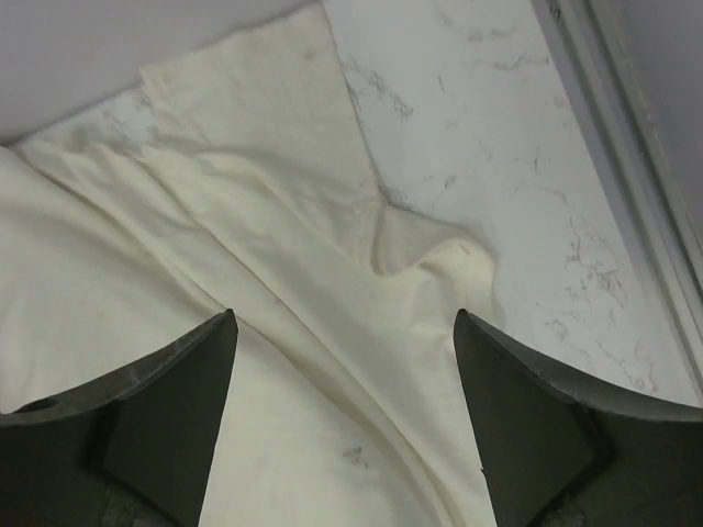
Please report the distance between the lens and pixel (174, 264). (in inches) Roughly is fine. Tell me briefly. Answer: Pixel (174, 264) has a depth from the camera of 16 in.
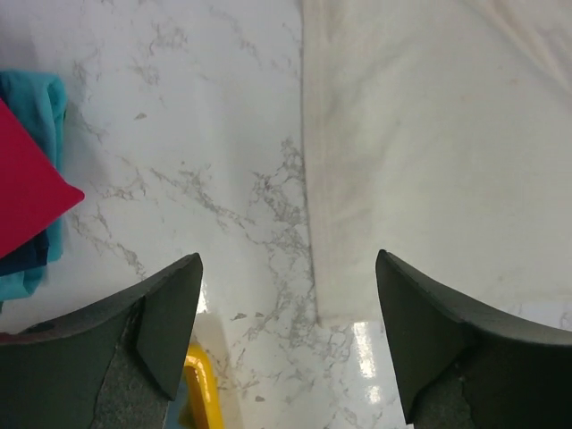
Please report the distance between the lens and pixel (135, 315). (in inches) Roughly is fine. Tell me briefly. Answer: Pixel (135, 315) has a depth from the camera of 3 in.
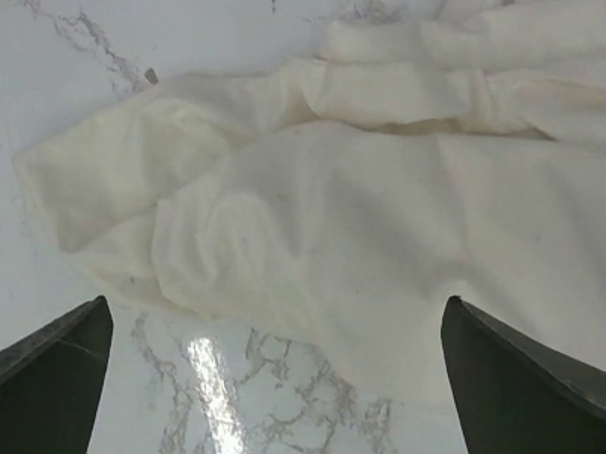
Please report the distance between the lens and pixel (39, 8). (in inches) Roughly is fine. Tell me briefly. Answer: Pixel (39, 8) has a depth from the camera of 16 in.
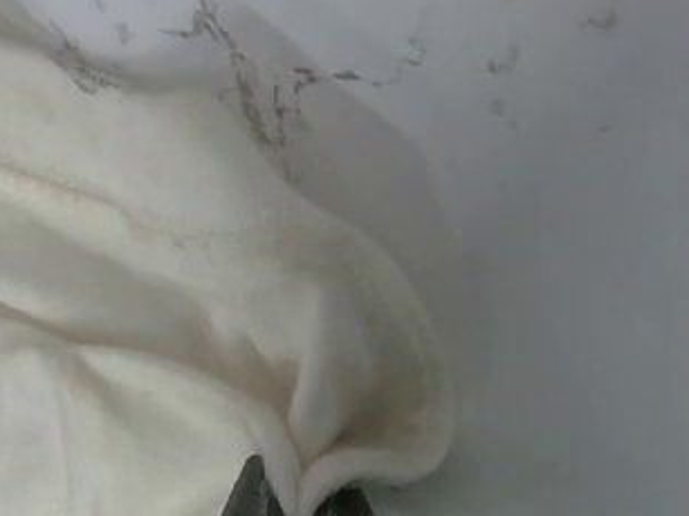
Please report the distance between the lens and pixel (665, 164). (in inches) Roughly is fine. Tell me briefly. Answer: Pixel (665, 164) has a depth from the camera of 4 in.
